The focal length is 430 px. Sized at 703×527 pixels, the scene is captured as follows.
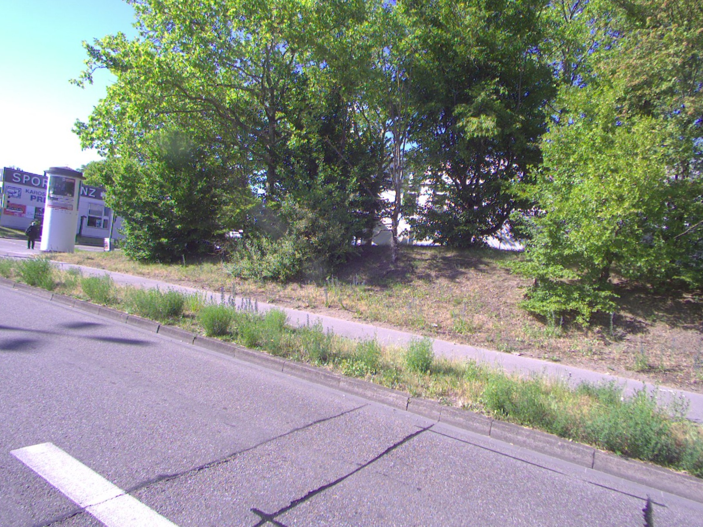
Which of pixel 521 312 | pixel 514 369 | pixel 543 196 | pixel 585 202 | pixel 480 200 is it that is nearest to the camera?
pixel 514 369

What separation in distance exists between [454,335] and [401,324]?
4.28 ft

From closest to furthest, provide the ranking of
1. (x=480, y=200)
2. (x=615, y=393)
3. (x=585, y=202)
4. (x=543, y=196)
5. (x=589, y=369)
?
(x=615, y=393) → (x=589, y=369) → (x=585, y=202) → (x=543, y=196) → (x=480, y=200)

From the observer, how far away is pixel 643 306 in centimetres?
987

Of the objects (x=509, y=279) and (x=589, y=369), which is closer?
(x=589, y=369)

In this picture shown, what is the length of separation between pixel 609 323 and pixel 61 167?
24.0 meters

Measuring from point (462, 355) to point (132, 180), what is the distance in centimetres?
1527

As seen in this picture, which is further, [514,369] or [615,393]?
[514,369]

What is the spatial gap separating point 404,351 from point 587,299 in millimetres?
4924

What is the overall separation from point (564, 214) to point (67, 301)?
36.3ft

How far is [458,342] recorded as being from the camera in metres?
9.15

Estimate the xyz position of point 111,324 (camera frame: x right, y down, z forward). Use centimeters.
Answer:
(-448, 111, 825)

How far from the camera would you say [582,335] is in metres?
9.22

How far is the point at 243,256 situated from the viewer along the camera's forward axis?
1523 cm

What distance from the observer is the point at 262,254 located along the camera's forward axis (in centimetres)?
1514

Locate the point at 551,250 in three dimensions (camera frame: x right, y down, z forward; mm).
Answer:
(4713, -279, 10092)

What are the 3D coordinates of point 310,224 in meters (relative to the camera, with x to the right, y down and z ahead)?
(-1.32, -1.21, 14.12)

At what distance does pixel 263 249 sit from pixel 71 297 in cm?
601

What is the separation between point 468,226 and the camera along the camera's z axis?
1438 centimetres

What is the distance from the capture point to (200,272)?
51.0ft

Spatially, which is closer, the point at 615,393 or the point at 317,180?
the point at 615,393

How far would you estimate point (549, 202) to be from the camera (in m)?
9.57

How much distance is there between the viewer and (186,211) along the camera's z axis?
16.5 metres
